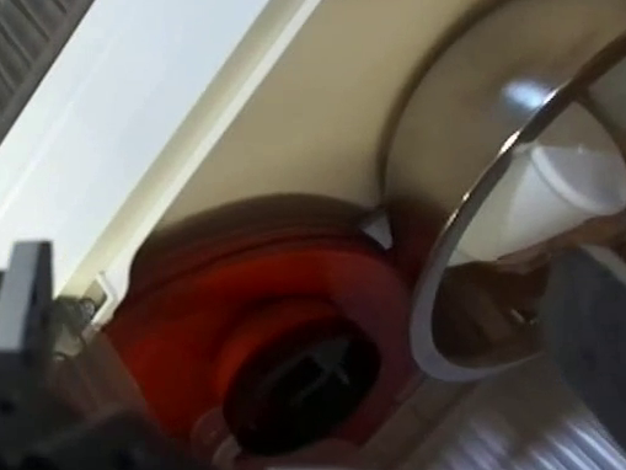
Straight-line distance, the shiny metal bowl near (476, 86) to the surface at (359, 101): 44 mm.
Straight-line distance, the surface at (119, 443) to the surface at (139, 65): 184 mm.
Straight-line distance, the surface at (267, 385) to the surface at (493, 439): 141 mm.
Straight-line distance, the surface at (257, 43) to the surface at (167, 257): 107 mm.
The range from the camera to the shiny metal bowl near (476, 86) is 331 mm.
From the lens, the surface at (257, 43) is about 247 mm away.
